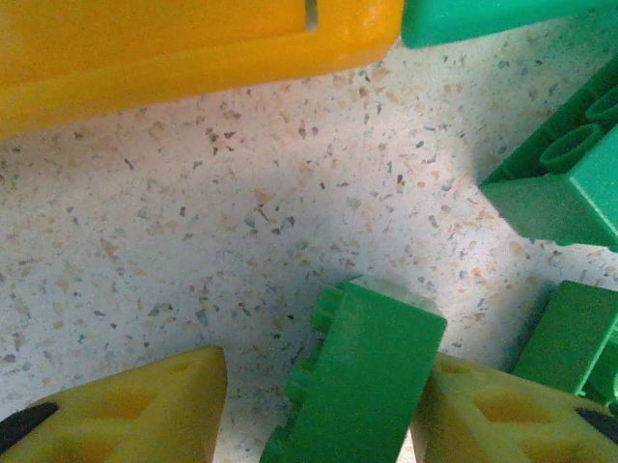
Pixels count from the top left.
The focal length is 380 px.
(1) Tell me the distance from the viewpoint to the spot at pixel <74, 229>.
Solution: About 93 mm from the camera.
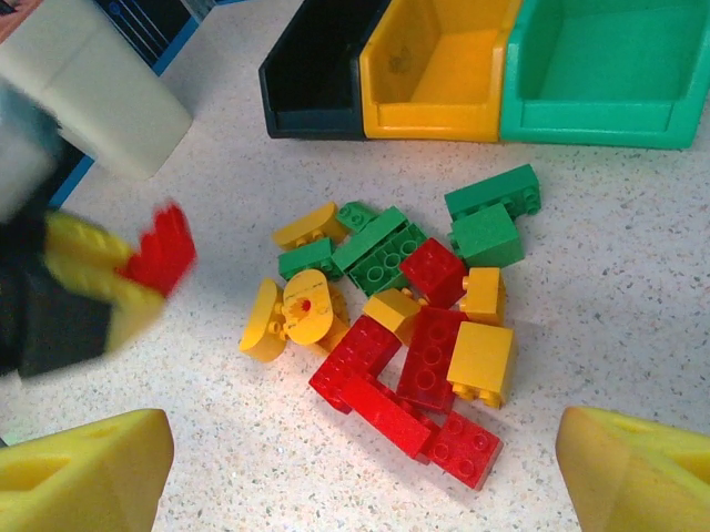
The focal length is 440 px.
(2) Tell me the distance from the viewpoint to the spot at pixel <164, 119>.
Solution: About 562 mm from the camera.
